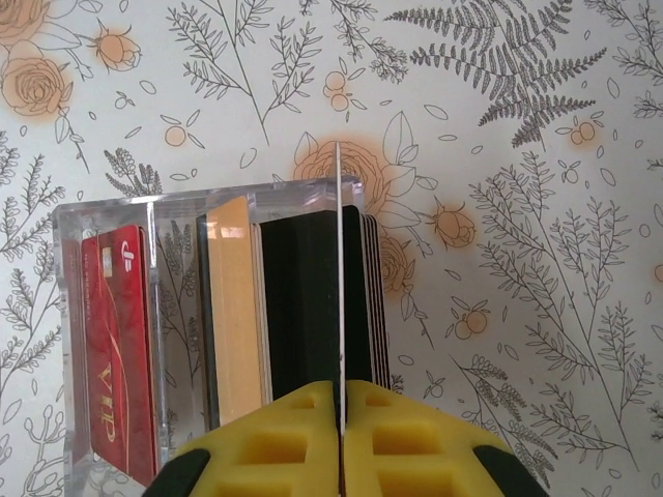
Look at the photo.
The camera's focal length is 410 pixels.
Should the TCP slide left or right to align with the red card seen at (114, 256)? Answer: left
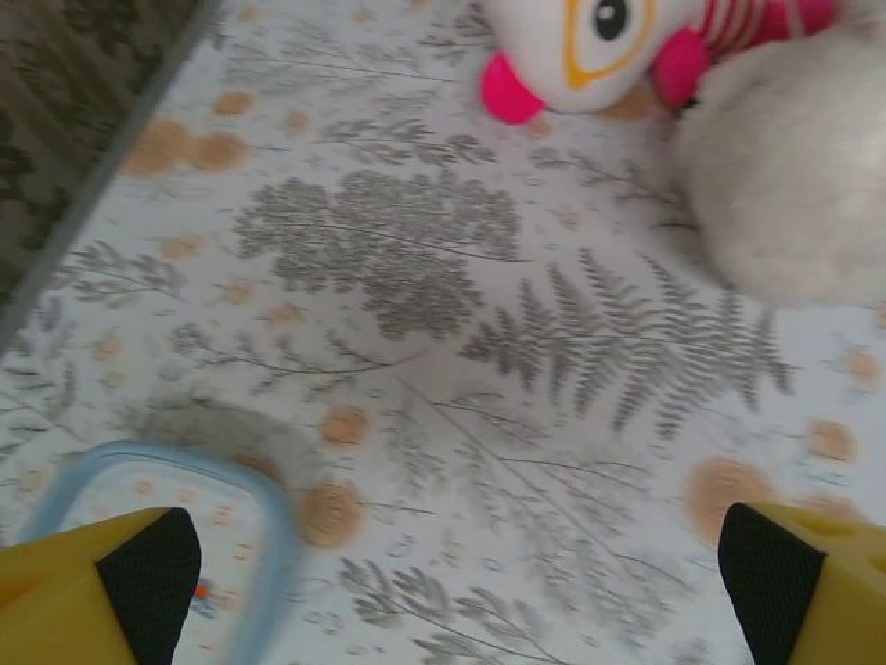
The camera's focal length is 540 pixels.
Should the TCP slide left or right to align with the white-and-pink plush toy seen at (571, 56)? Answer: right
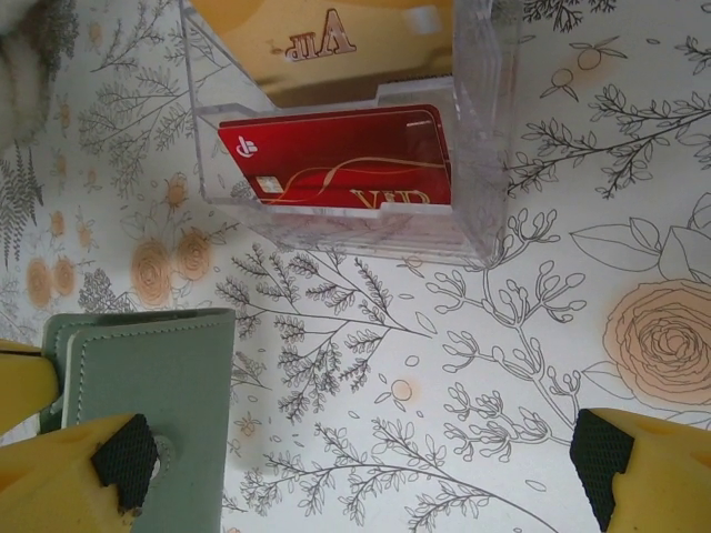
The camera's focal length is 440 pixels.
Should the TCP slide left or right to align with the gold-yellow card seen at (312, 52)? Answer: left
